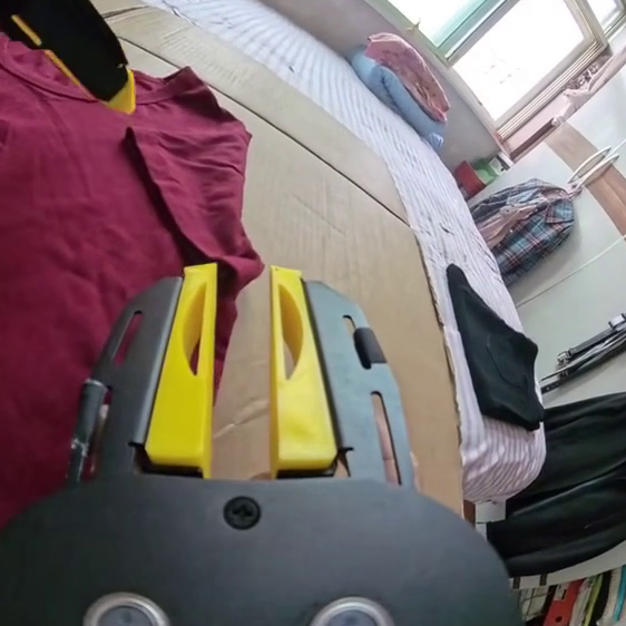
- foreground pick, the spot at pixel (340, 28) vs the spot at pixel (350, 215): The spot at pixel (350, 215).
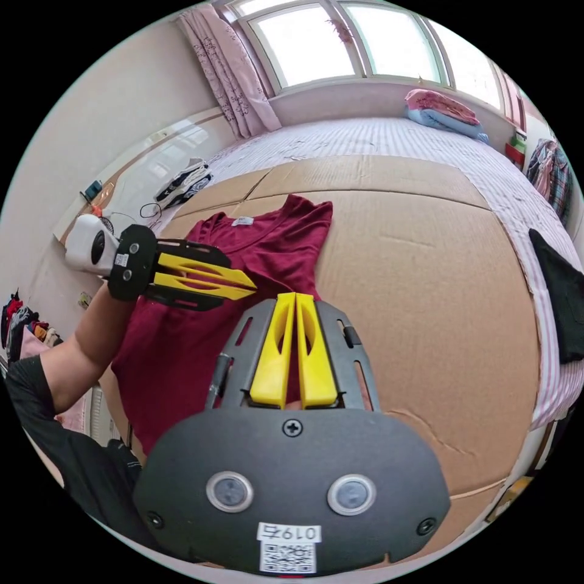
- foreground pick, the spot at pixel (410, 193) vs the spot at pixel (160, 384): The spot at pixel (160, 384).
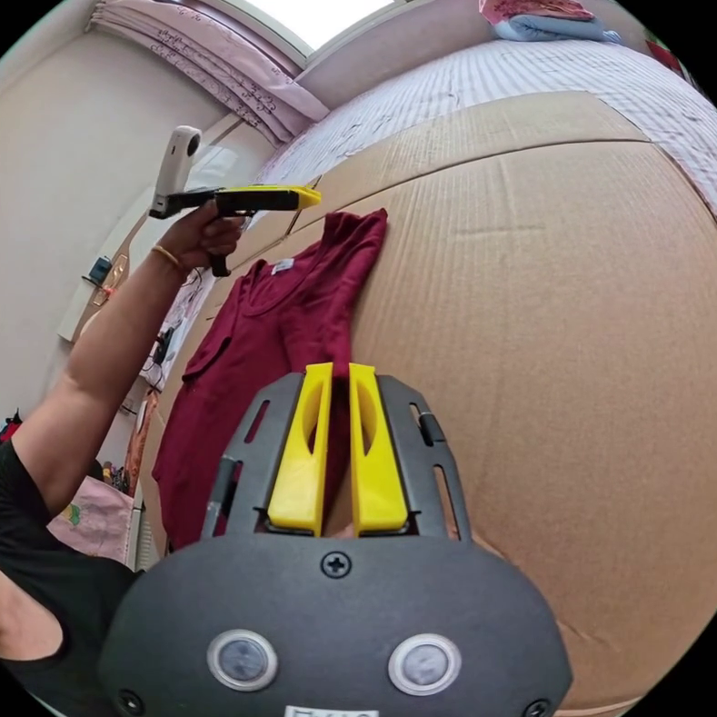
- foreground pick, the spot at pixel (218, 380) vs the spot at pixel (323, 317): The spot at pixel (323, 317).
